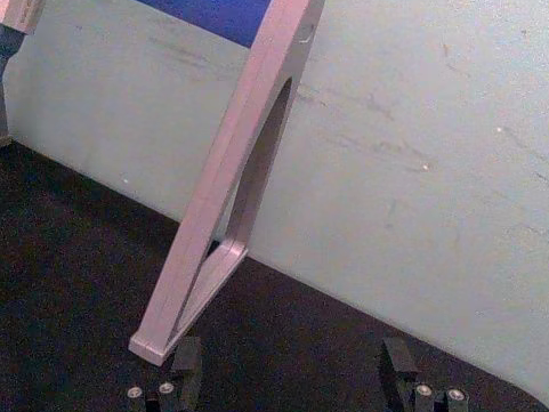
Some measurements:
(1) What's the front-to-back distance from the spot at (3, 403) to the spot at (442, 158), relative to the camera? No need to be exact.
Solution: 13 cm
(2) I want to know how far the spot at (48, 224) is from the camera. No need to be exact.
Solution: 38 cm
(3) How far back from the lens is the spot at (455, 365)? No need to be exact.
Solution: 41 cm
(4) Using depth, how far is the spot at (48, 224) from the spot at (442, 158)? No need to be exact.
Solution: 34 cm
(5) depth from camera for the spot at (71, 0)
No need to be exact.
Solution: 42 cm
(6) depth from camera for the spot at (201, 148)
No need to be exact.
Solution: 44 cm
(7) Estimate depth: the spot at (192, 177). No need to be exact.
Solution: 45 cm
